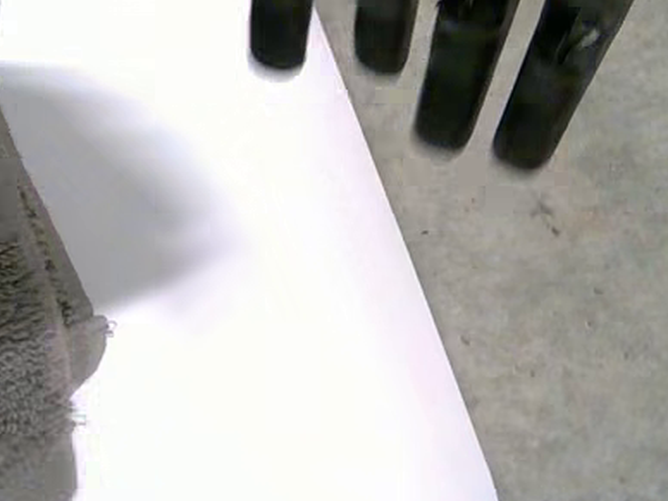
Can you tell how far point (x=503, y=481) is from the camera in centimetres? Digits only.
58.1
Give the 3D distance separating point (x=632, y=417) and point (x=343, y=372). [centimetres] Digits only.
29.7
How far away does point (x=632, y=417) sit from the point where this was shot in centimetres? Digits only.
53.9
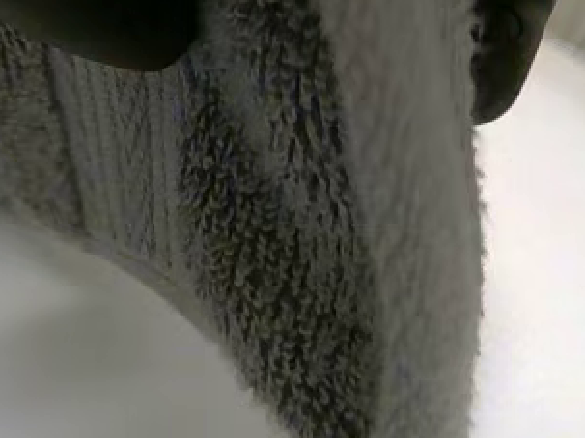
Can you tell how far point (x=568, y=149) is from the camera in centimetres? Digits only.
41.3
Give the 3D distance separating point (x=555, y=157) and point (x=568, y=149). [centimetres] Digits only.
2.1
How far away does point (x=555, y=157) sit from the point where this was shot in centimetres? Digits only.
39.6
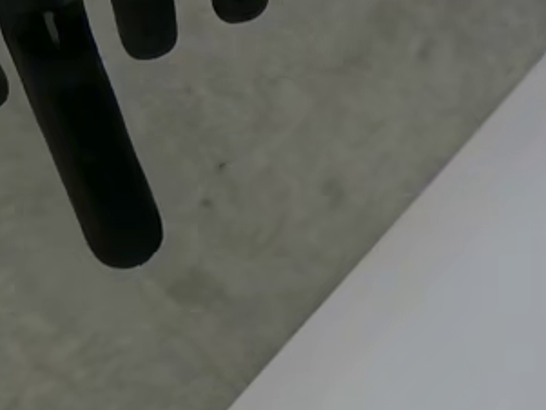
Can you tell how far point (x=374, y=231) is from the camera in centimetres? Digits only.
75.3
Give the 3D distance separating point (x=282, y=205) and point (x=374, y=142). [centimetres] Digits only.
13.2
How far away does point (x=187, y=131) sit from the point where this was shot in centimetres? Digits only.
69.5
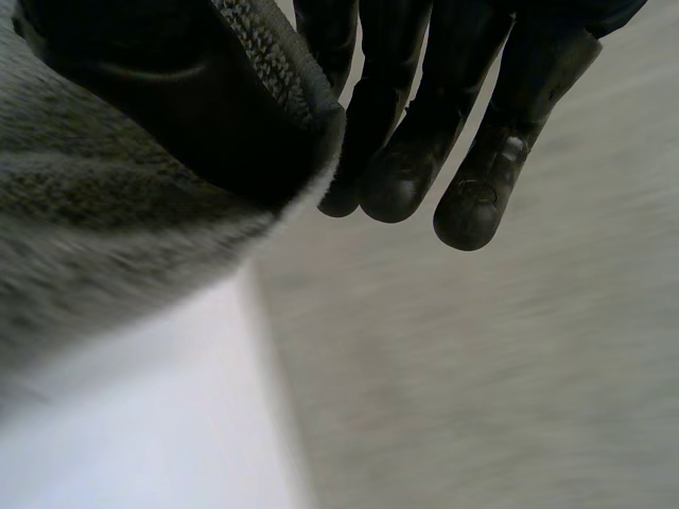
Can you tell how far point (x=489, y=478) is from the camera in centimetres? Digits only.
52.2
Give the 3D distance separating point (x=489, y=478) and point (x=544, y=331). [centimetres] Digits only.
19.9
How far away does point (x=671, y=328) sit from the point where this was shot in centimetres? Digits only.
46.9
